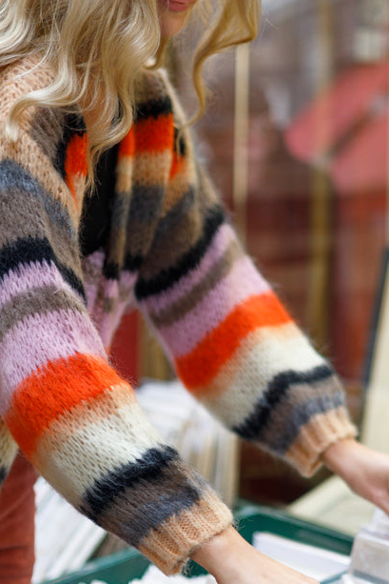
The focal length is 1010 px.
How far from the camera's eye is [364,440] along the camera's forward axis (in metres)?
2.54

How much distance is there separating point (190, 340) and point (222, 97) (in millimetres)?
2413

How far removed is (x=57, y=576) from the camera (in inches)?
80.1

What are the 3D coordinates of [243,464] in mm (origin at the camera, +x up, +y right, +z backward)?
(-457, 129, -2674)

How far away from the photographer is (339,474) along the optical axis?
1474 millimetres

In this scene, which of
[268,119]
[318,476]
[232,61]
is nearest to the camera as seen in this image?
[318,476]

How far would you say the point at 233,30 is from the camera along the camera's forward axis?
1518 mm

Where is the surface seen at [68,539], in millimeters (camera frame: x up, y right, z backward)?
(-532, -269, -2184)

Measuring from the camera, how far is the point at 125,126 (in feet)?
4.14

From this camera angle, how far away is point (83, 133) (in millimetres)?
1233

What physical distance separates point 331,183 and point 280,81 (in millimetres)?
520

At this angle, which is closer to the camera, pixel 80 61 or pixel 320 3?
pixel 80 61

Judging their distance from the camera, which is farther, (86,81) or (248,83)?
(248,83)

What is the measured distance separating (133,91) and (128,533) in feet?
2.00

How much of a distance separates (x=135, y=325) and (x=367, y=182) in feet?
7.97

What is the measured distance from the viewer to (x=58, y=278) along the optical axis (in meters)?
1.13

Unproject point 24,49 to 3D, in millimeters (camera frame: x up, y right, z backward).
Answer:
(286, -200, -1220)

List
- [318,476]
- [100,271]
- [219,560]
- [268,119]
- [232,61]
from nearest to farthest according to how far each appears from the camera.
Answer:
[219,560], [100,271], [318,476], [232,61], [268,119]

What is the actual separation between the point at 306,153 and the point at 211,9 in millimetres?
3141

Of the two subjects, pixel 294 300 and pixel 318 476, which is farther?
pixel 294 300

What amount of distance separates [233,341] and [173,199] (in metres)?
0.23

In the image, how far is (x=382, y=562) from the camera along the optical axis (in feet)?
4.58

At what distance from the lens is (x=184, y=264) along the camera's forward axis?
156 cm
